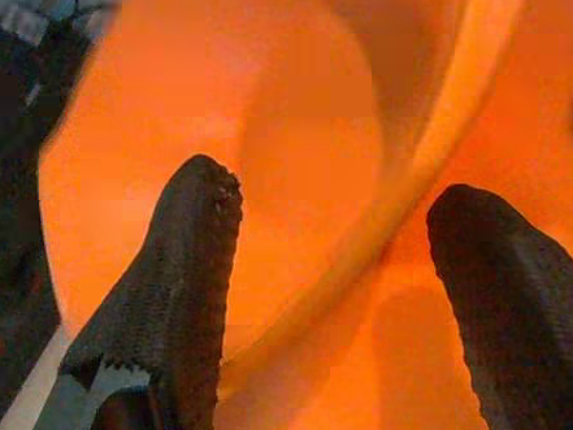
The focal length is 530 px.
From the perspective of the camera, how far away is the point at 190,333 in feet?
0.222

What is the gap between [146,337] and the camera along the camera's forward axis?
0.063 m

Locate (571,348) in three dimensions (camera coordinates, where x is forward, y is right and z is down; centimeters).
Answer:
(6.2, 3.4, 1.6)

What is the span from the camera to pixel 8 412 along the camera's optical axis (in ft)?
1.172

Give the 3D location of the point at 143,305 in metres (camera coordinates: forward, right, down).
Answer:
(0.066, -0.018, 0.011)

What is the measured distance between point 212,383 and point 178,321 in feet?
0.043

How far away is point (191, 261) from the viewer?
7.2cm

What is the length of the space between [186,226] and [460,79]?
44 mm

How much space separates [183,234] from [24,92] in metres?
0.437

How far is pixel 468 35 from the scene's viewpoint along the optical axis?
6.6 cm

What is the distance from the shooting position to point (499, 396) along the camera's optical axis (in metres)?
0.074

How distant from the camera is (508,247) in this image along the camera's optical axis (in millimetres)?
76

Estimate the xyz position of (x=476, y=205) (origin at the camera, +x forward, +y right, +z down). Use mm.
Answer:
(87, 32, -2)

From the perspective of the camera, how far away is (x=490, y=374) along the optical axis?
3.01 inches

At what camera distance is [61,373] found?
0.209ft
